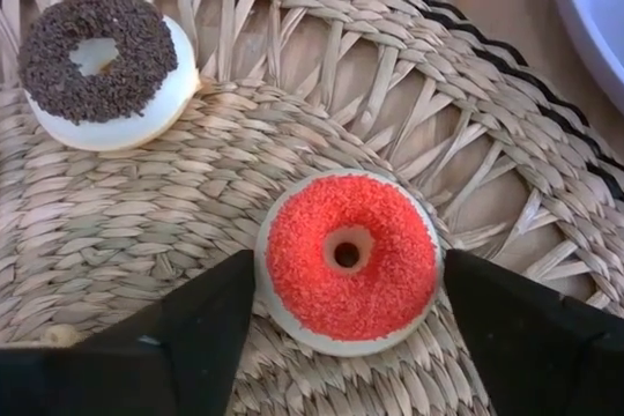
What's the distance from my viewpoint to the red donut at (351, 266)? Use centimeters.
9.8 centimeters.

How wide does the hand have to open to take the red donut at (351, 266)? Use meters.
Approximately 0.042 meters.

